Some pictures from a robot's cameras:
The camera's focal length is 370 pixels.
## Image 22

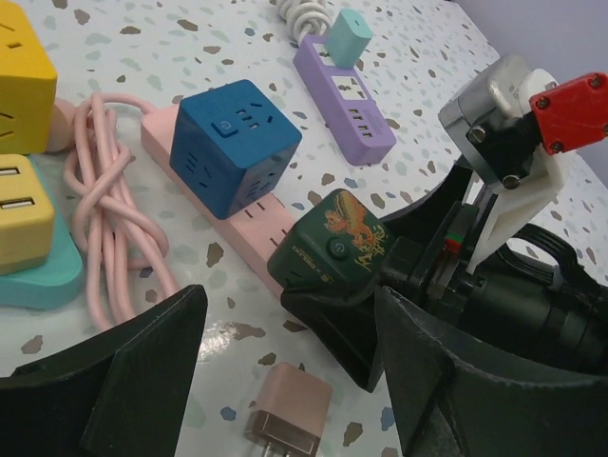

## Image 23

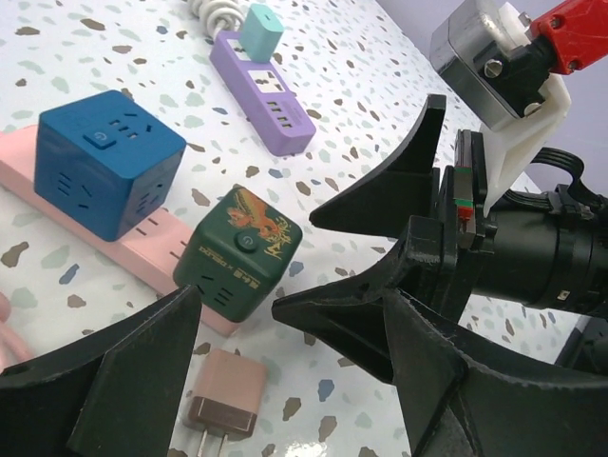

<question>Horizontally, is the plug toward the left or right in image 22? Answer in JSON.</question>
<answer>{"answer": "left"}</answer>
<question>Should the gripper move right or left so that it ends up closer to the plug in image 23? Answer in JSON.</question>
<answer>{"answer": "left"}</answer>
